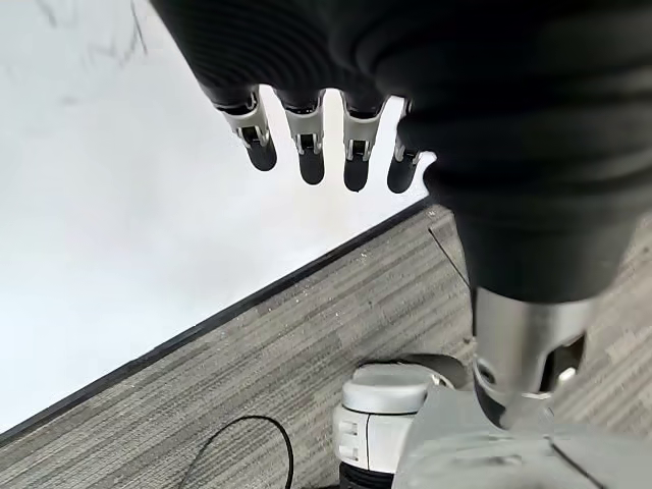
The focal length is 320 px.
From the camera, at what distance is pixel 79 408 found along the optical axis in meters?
0.549

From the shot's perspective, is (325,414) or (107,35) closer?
(107,35)

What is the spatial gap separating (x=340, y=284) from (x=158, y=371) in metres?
0.364

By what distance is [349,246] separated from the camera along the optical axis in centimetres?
64.6

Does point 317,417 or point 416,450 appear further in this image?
point 317,417

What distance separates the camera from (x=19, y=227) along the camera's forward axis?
0.980 ft

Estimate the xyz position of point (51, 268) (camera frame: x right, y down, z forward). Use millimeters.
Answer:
(-304, 7, 347)

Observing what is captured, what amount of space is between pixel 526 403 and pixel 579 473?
10.8cm

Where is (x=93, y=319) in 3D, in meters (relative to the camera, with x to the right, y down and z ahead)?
(-0.328, 0.078, 0.440)

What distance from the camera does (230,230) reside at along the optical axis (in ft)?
1.426

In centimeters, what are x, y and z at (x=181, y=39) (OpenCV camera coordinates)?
(-3.4, -5.0, 7.2)

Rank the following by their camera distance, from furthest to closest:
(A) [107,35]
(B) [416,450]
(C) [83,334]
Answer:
(C) [83,334] → (A) [107,35] → (B) [416,450]

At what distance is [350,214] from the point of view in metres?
0.564

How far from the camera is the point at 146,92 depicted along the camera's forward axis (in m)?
0.263

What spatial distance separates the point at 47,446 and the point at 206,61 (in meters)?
0.725

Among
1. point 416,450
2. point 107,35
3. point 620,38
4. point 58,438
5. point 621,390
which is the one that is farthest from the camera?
point 621,390

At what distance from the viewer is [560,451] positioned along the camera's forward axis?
156mm

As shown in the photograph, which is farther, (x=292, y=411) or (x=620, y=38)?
(x=292, y=411)

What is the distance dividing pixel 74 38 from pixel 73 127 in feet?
0.222

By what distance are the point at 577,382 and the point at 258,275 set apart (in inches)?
25.31

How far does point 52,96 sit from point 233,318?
0.432 m

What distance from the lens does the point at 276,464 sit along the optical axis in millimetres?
544

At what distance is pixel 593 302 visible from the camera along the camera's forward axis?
0.061 metres
